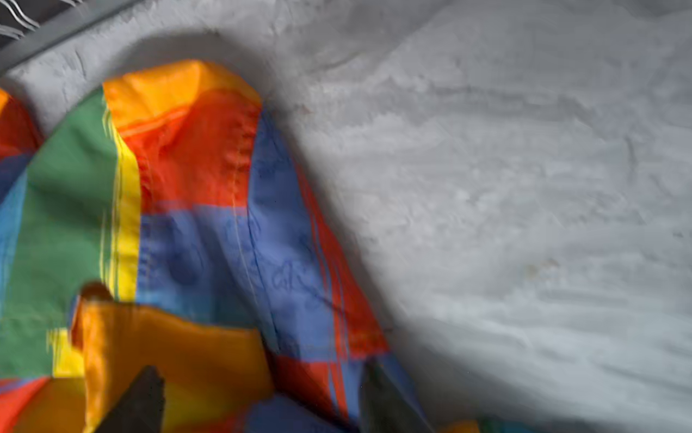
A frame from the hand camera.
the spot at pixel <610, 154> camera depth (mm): 170
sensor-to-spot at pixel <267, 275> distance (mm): 168
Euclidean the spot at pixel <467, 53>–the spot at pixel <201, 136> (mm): 132
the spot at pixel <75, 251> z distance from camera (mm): 183
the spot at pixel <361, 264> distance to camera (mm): 195
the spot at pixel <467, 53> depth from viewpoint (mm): 176
